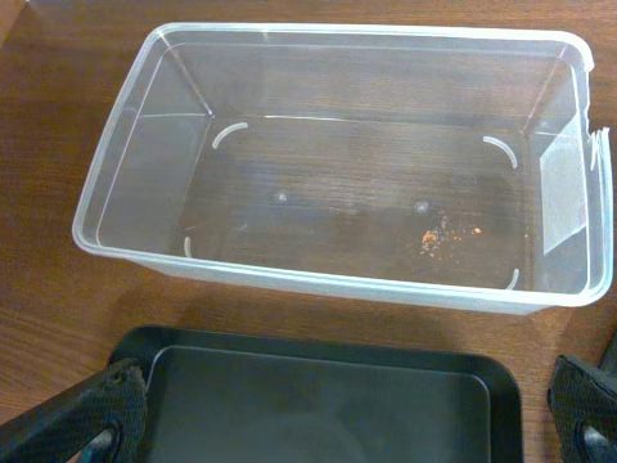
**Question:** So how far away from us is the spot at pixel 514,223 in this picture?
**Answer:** 31.7 centimetres.

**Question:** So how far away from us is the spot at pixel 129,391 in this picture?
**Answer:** 9.2 centimetres.

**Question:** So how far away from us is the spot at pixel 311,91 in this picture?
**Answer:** 36.2 centimetres.

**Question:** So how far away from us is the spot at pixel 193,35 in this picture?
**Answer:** 32.4 centimetres.

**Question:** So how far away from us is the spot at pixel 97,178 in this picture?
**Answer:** 28.6 centimetres.

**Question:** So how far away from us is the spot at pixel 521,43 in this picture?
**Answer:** 26.8 centimetres.

